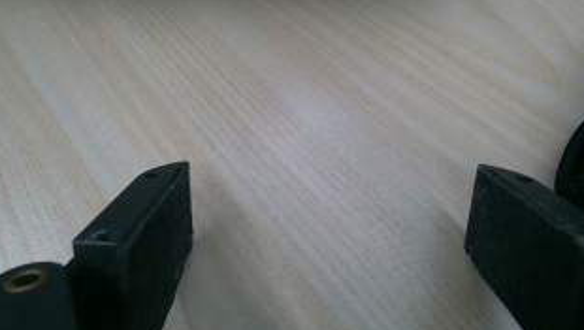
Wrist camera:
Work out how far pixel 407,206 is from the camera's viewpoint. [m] Approx. 0.112 m
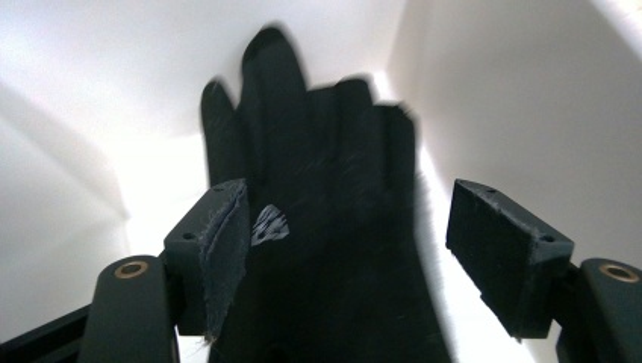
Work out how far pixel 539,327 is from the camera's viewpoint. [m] Approx. 0.074 m
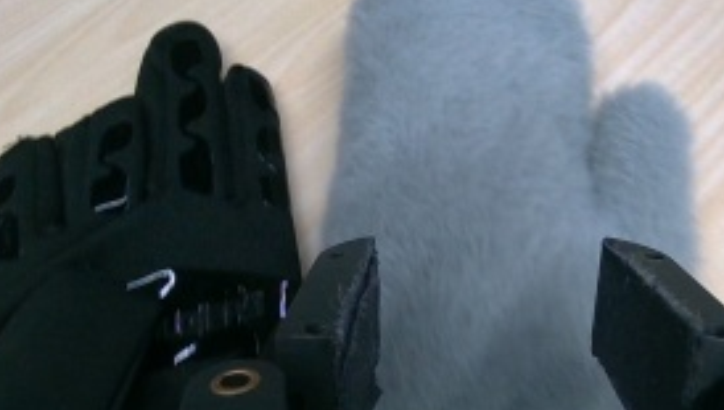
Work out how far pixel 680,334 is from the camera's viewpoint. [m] Approx. 0.069 m
